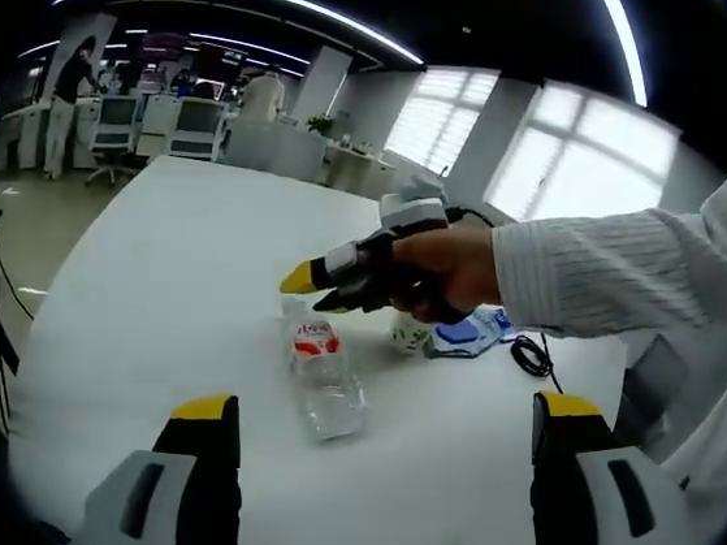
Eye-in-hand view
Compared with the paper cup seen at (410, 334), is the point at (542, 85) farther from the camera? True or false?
True.

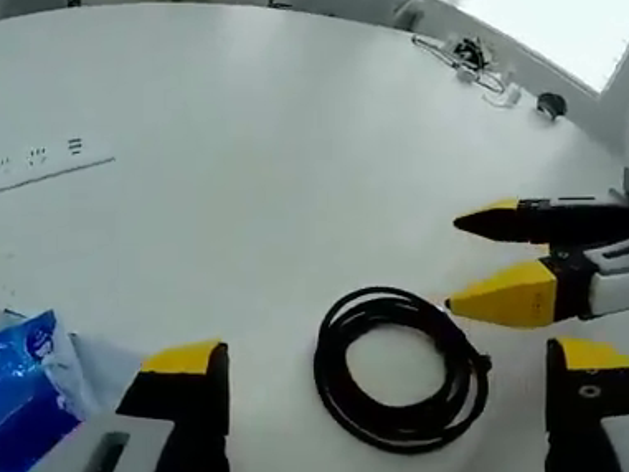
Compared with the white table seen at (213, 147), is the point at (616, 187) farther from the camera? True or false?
True.

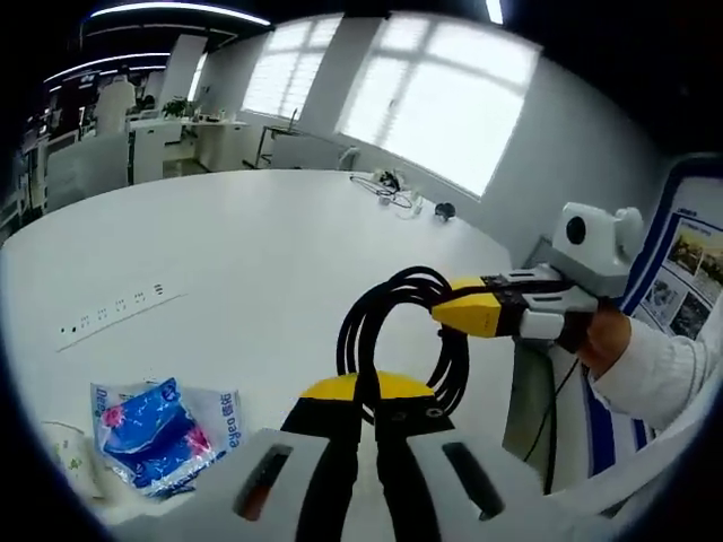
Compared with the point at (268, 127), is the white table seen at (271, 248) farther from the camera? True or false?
False.

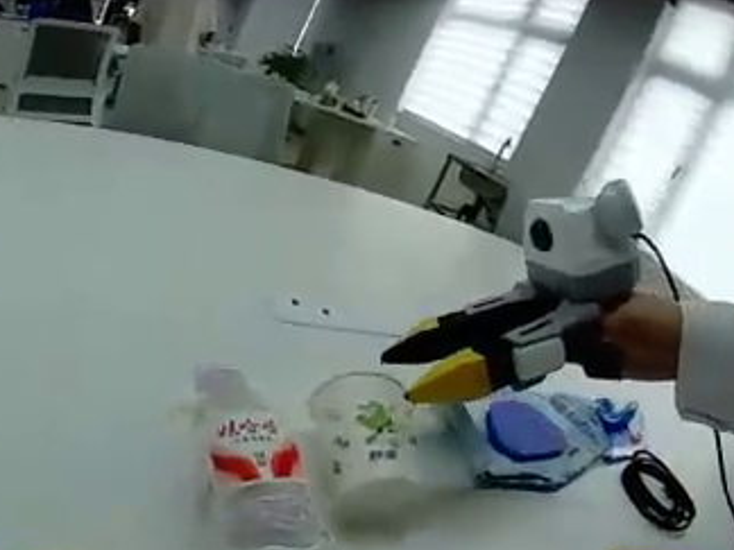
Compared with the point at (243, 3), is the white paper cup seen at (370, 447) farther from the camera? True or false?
False.

